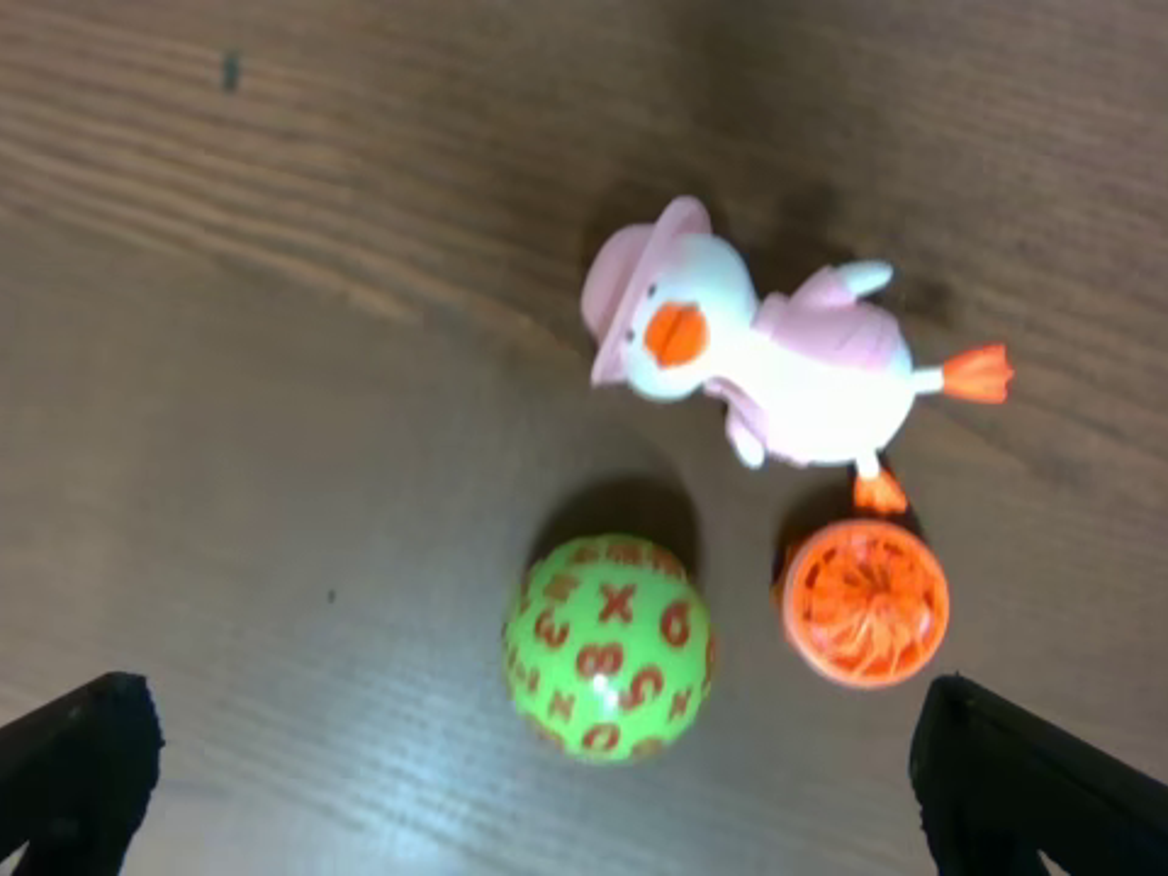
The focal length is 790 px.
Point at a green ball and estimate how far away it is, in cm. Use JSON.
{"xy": [609, 641], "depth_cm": 21.3}
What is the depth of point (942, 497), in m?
0.27
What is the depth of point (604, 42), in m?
0.29
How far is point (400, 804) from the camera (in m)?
0.28
